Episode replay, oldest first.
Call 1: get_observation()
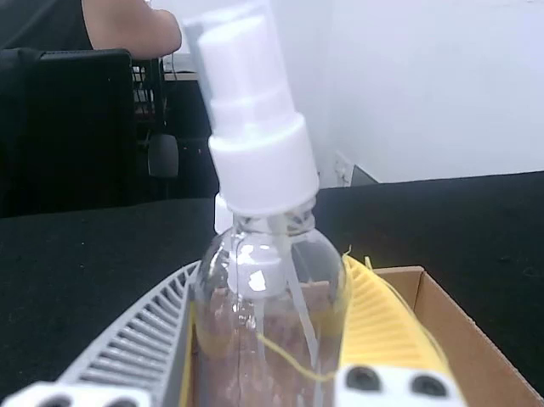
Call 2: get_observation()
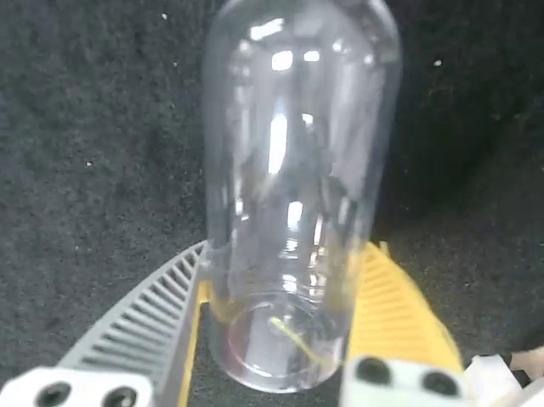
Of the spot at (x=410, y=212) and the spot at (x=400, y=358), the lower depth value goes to the spot at (x=400, y=358).
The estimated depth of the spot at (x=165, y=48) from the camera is 103 mm.
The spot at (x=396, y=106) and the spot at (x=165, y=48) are 65 mm apart.
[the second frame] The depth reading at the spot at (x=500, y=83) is 106 mm.
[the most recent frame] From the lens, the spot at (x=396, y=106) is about 107 mm away.
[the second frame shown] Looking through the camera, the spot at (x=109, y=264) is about 132 mm away.
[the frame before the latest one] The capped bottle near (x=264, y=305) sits 94 mm from the camera.
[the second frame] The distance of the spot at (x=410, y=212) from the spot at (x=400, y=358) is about 52 mm.
